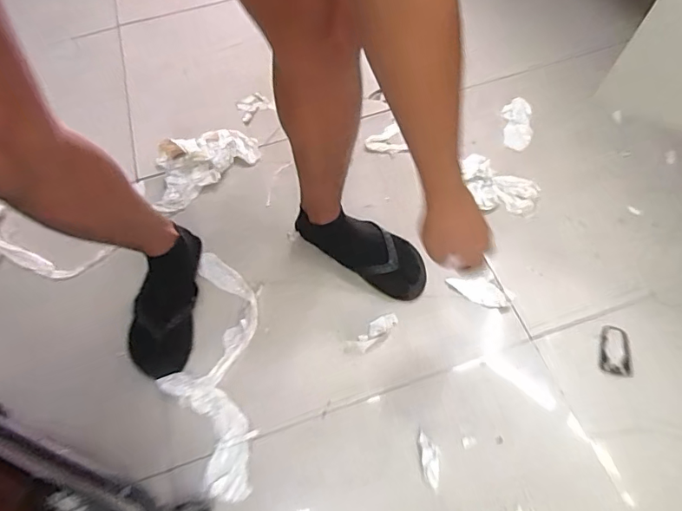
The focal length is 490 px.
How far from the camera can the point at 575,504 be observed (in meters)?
0.679

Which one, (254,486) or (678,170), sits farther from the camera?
(678,170)

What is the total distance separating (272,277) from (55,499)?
1.634ft

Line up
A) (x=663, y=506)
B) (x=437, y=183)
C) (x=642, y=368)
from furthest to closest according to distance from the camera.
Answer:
(x=642, y=368)
(x=663, y=506)
(x=437, y=183)

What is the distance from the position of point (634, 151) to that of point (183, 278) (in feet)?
3.098

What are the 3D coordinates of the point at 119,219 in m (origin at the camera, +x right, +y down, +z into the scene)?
(-0.297, -0.049, 0.668)

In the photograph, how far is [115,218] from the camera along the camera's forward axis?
662mm

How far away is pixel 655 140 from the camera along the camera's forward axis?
1.008 m

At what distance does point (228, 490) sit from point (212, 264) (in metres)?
0.397

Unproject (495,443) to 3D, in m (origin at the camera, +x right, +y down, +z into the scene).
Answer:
(0.229, 0.279, 0.732)

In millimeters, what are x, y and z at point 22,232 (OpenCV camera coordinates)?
(-680, -49, 1074)

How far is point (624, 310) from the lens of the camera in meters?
0.836

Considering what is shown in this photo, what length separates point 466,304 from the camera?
849 millimetres

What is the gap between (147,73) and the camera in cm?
127.3

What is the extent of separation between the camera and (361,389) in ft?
2.620

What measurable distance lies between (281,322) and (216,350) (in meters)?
0.117

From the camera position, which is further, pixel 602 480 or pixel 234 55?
pixel 234 55

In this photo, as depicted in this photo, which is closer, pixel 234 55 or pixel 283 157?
pixel 283 157

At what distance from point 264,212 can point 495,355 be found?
0.530 meters

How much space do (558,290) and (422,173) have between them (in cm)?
50.7

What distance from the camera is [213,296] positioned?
90.2 centimetres

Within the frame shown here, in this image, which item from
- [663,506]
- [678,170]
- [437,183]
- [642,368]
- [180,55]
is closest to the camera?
[437,183]

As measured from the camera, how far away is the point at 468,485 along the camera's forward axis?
0.706m
